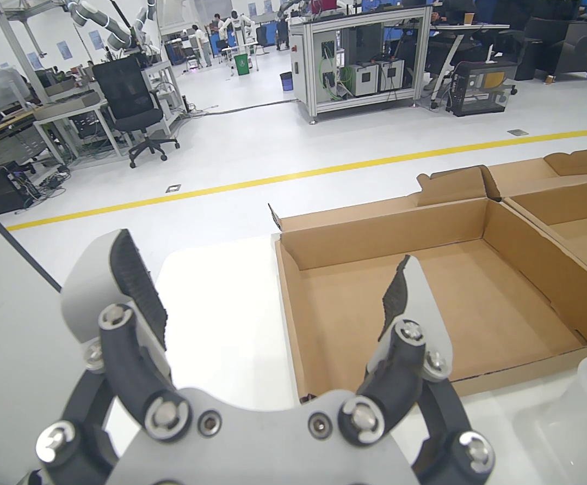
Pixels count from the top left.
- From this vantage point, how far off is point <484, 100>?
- Roughly 2.635 metres from the viewpoint.
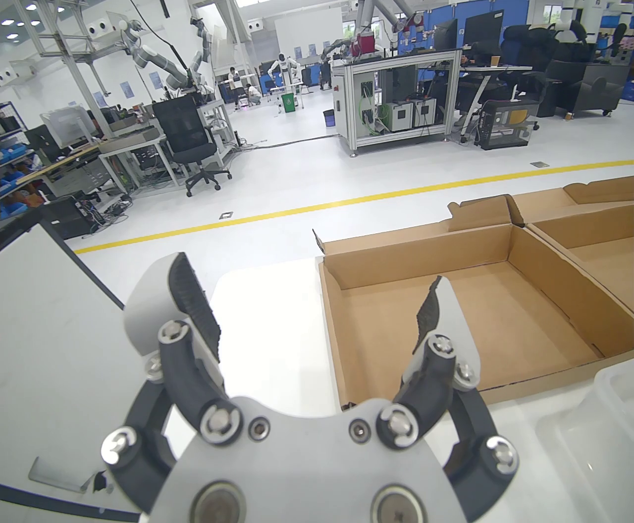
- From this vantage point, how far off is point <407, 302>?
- Roughly 0.363 metres from the viewpoint.
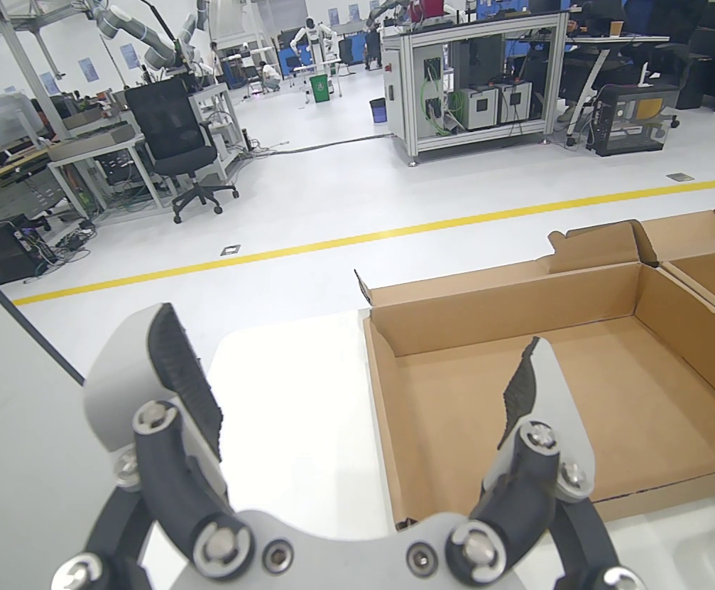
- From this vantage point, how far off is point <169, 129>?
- Roughly 2.772 metres from the viewpoint.
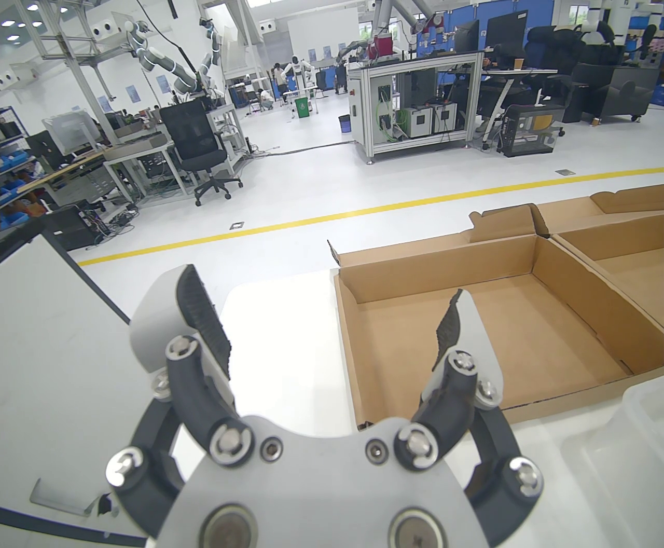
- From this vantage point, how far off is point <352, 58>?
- Roughly 3.312 metres from the viewpoint.
